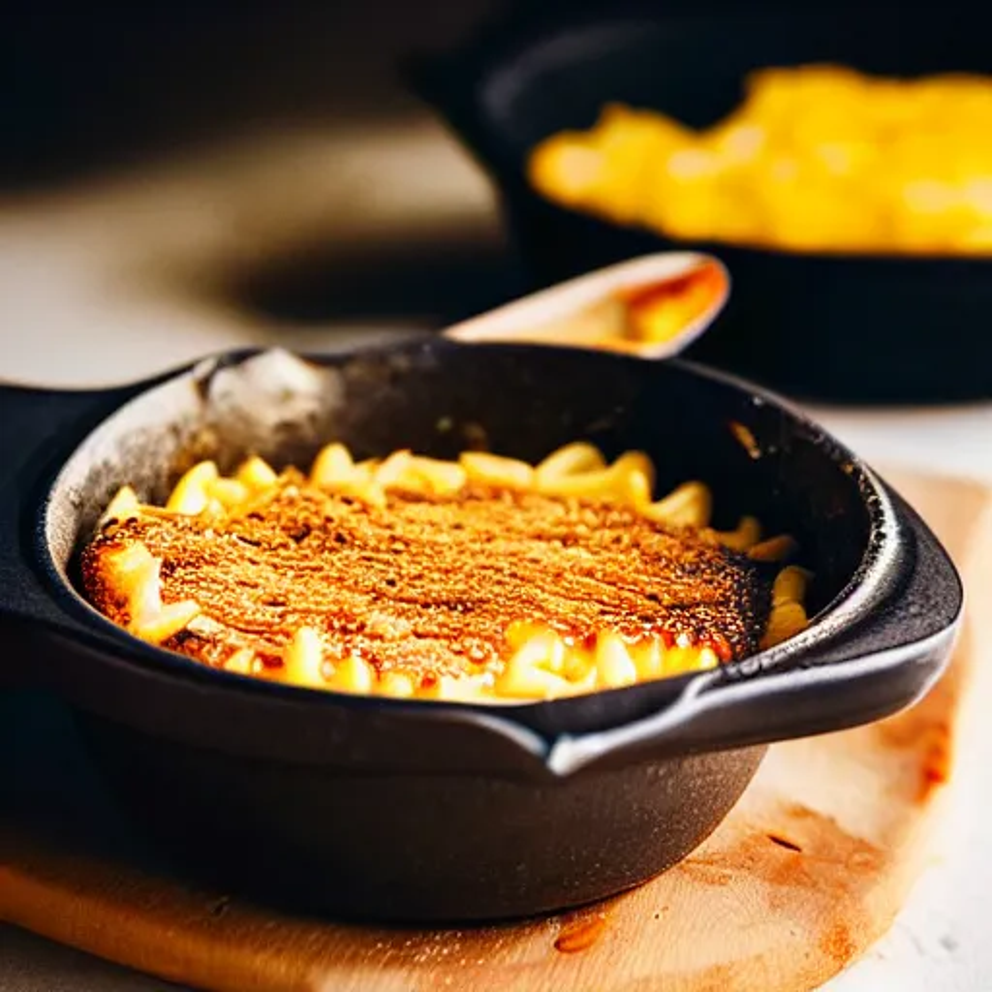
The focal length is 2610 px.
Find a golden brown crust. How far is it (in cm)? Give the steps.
Position in the image: (433, 578)
Edges: (84, 572), (764, 584)
Apparent span = sqrt((764 - 84)**2 + (584 - 572)**2) = 680 px
True span ~ 12.4 cm
Distance = focal length * true span / apparent span = 2610 * 12.4 / 680 = 47.6 cm
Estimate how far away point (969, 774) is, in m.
0.51
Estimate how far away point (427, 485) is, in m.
0.52
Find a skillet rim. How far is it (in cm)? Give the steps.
Position in the image: (682, 686)
Edges: (31, 547), (899, 547)
Apparent span = 899 - 31 = 868 px
True span ~ 14.3 cm
Distance = focal length * true span / apparent span = 2610 * 14.3 / 868 = 43.0 cm
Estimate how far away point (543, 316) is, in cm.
61.5
